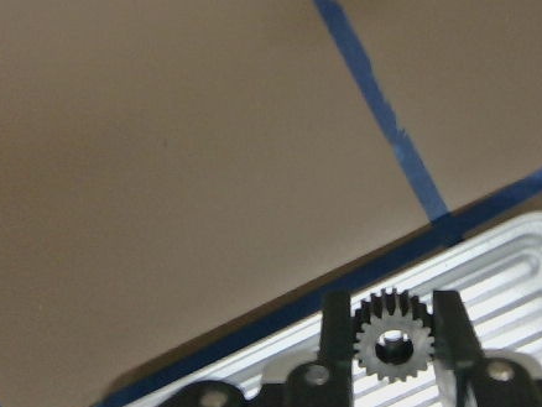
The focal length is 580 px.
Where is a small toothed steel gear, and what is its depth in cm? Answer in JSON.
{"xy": [394, 342], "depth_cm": 14.0}
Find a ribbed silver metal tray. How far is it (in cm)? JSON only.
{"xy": [535, 285], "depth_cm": 26.7}
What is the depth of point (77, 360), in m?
0.28
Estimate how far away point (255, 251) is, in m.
0.27
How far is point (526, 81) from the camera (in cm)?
25.1
